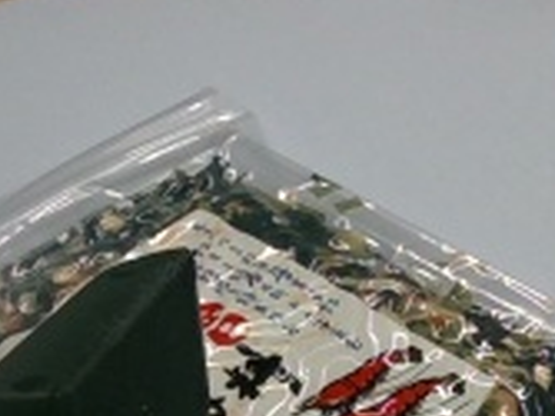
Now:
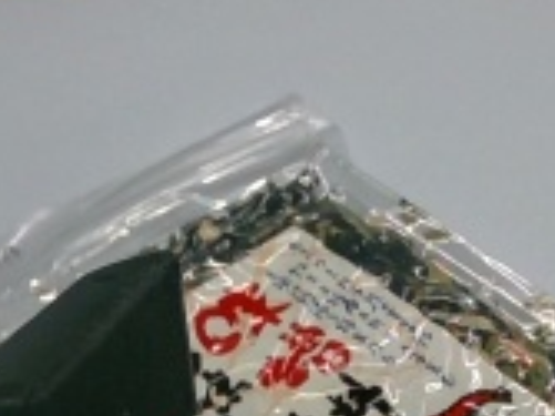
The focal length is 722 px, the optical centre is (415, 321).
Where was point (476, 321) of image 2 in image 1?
[386, 284]
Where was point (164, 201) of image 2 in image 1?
[67, 197]
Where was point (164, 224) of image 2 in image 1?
[66, 219]
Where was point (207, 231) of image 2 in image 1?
[110, 221]
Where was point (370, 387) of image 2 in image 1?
[269, 357]
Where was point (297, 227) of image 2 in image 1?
[202, 210]
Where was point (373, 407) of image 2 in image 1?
[271, 376]
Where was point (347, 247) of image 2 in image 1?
[254, 224]
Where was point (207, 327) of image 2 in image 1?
hidden
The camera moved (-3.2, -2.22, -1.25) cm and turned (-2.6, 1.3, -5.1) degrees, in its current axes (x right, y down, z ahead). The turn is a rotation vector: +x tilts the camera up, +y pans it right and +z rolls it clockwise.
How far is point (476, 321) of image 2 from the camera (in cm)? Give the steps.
Same point in image 1: (386, 284)
Lens distortion: small
Corrected for the turn = (386, 284) rotated by (2.6, -1.3, 5.1) degrees = (374, 248)
Disparity in x = 374 - 476 = -102 px
Pixels from centre = 374 - 415 = -41 px
Depth = (focal length * move right - pixels from centre * move ahead) / disparity = (722 * (-3.2) - (-41) * (-1.25)) / (-102) = (-2310.4 - 51.25) / (-102) = -2361.65 / (-102) = 23.2 cm
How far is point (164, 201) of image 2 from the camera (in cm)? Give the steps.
Same point in image 1: (67, 197)
Lens distortion: small
Corrected for the turn = (67, 197) rotated by (2.6, -1.3, 5.1) degrees = (57, 129)
Disparity in x = 57 - 164 = -107 px
Pixels from centre = 57 - 415 = -358 px
Depth = (focal length * move right - pixels from centre * move ahead) / disparity = (722 * (-3.2) - (-358) * (-1.25)) / (-107) = (-2310.4 - 447.5) / (-107) = -2757.9 / (-107) = 25.8 cm
